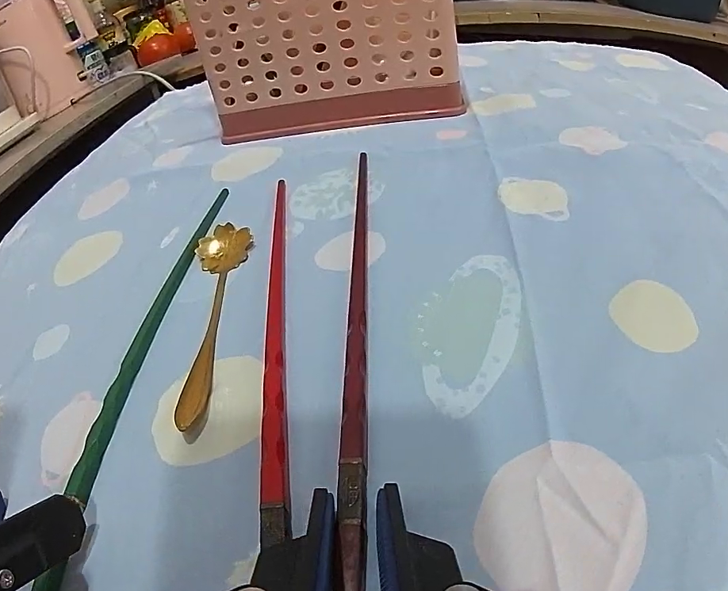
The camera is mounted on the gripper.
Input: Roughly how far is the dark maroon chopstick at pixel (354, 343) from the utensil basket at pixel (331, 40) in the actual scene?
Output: About 0.238 m
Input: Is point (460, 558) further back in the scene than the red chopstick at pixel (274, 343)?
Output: Nope
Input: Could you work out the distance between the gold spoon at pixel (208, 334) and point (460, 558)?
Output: About 0.129 m
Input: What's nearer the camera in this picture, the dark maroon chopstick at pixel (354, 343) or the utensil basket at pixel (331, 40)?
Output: The dark maroon chopstick
